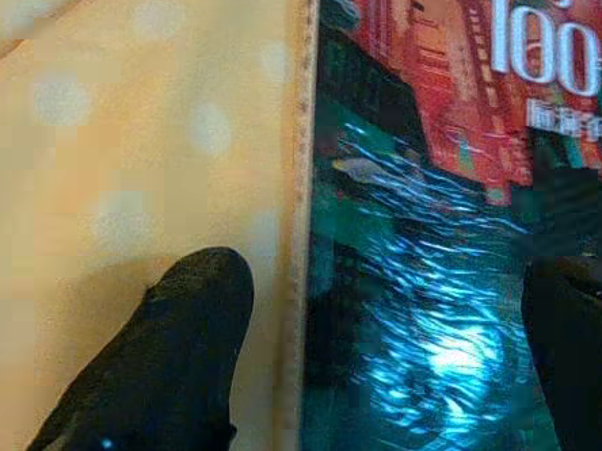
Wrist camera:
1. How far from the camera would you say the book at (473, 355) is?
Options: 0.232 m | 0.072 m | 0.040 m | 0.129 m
0.129 m
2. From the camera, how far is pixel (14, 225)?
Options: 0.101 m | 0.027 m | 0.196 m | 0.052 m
0.101 m
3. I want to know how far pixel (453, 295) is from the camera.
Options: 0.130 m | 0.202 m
0.130 m
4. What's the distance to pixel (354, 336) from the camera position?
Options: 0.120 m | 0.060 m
0.120 m
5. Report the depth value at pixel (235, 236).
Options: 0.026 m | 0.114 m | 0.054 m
0.114 m
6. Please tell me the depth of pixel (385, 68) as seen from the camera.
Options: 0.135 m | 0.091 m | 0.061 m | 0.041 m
0.135 m
